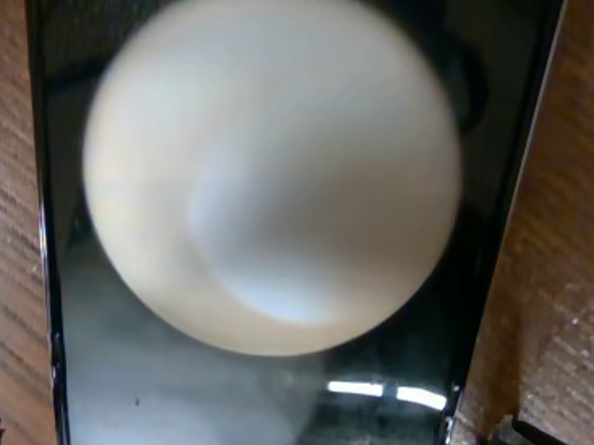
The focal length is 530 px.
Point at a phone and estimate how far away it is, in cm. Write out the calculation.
Location: (301, 440)
Edges: (44, 257), (496, 257)
Span in the image = 496 − 44 = 452 px
Real span ≈ 7.5 cm
Distance from the camera = focal length × real span / span in the image = 530 × 7.5 / 452 = 8.8 cm
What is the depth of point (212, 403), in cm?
9.4
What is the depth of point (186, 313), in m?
0.088
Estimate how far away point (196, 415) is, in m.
0.096
